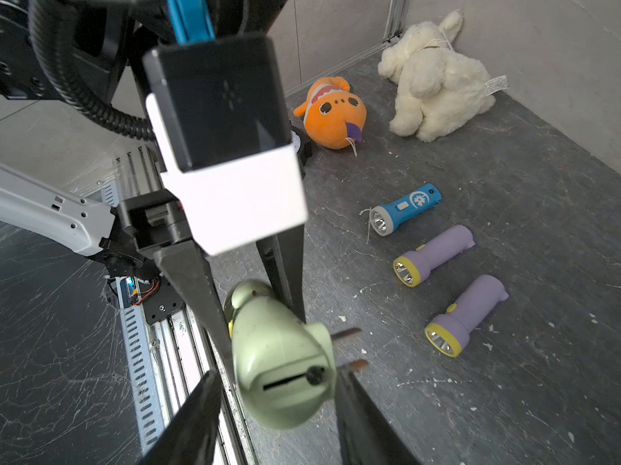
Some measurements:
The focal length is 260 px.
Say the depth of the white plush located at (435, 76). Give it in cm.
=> The white plush located at (435, 76) sits about 46.2 cm away.
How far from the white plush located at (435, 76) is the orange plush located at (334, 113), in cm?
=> They're about 17.0 cm apart.
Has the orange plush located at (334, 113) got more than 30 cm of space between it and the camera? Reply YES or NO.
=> YES
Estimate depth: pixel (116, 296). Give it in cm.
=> It's roughly 44.5 cm from the lens.
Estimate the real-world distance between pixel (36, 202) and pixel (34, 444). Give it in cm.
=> Around 37.3 cm, point to point.
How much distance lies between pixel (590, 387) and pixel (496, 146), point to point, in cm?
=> Approximately 36.6 cm.
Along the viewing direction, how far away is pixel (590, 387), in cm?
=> The depth is 37.1 cm.
